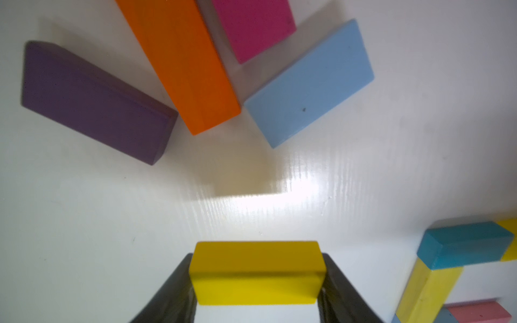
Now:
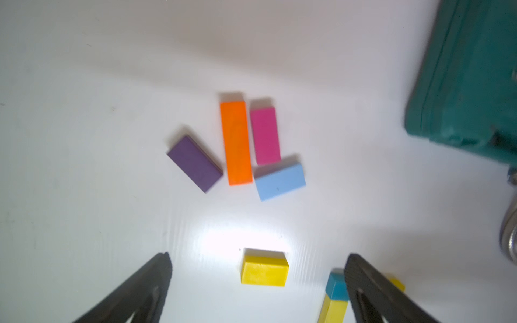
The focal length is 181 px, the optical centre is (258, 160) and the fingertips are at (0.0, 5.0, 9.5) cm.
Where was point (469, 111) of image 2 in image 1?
out of view
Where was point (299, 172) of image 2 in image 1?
[354, 43]
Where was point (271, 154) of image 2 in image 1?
[268, 27]
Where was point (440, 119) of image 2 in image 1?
out of view
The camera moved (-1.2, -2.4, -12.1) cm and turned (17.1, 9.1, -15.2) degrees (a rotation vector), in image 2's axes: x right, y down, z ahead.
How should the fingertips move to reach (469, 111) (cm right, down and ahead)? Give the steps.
In image 1: out of view, so can't triangulate
Estimated depth ≈ 19.2 cm
Right of the camera ≈ 22.6 cm
Down from the camera ≈ -4.9 cm
Offset = (right, down, depth) - fingertips = (22.6, -4.9, 19.2) - (0.0, 5.0, 9.5) = (22.6, -9.9, 9.7) cm
Would closing now pinch that exact spot? no
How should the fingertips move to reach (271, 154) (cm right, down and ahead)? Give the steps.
In image 1: (268, 27)
Lens distortion: small
With the camera's turn undone = (268, 27) rotated by (-17.1, -9.1, 15.2) degrees = (263, 100)
Disparity in y = 100 - 154 = -54 px
Pixels from centre = 100 - 160 = -60 px
Depth = (focal length · move down - pixels from centre · move ahead) / disparity = (181 · (-2.4) - (-60) · (-12.1)) / (-54) = (-434.4 - 726) / (-54) = -1160.4 / (-54) = 21.5 cm
Right of the camera = (x - centre x) · depth / focal length = (271 - 258) · 21.5 / 181 = 1.5 cm
Down from the camera = (y - centre y) · depth / focal length = (154 - 160) · 21.5 / 181 = -0.7 cm
Offset = (right, down, depth) - fingertips = (1.5, -0.7, 21.5) - (0.0, 5.0, 9.5) = (1.5, -5.7, 12.0) cm
Would closing now pinch that exact spot? no
